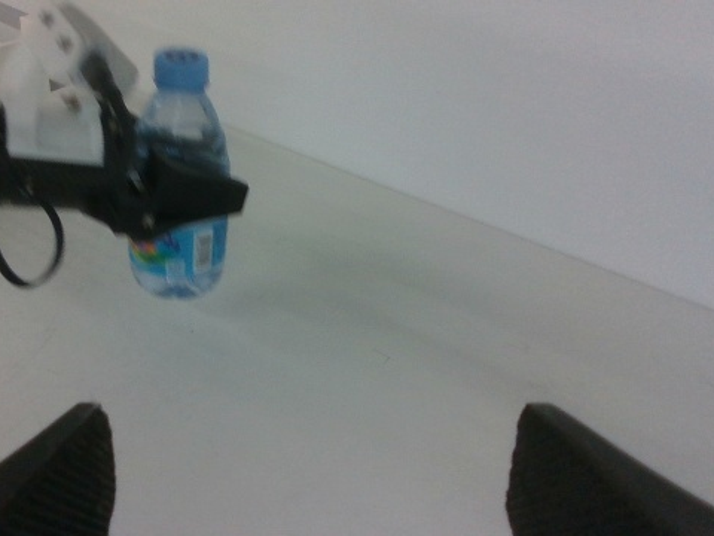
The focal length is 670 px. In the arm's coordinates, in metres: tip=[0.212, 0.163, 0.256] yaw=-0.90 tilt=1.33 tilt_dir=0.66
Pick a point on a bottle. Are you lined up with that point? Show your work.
Bottle: pixel (177, 142)
Going straight down, the gripper lands: below the image
Error right in the image ≈ -0.064 m
Error up in the image ≈ 0.278 m
Image right, in the arm's axes = (cos(yaw), sin(yaw)) = (cos(-0.90), sin(-0.90)) = (0.622, -0.783)
Image up, in the arm's axes = (-sin(yaw), cos(yaw)) = (0.783, 0.622)
Move = error right × image right + error up × image up = -0.064 × (0.622, -0.783) + 0.278 × (0.783, 0.622) = (0.178, 0.223) m
Target = tip + move = (0.212, 0.163) + (0.178, 0.223) = (0.390, 0.386) m
Length of the move = √(0.178² + 0.223²) = 0.285 m
Lined up (within 0.02 m)? 0.285 ≥ 0.02, so no
